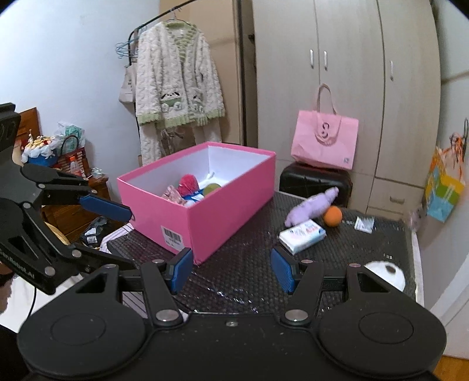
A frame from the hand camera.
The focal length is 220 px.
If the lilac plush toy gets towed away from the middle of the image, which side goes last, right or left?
left
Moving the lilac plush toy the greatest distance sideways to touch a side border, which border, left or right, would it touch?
left
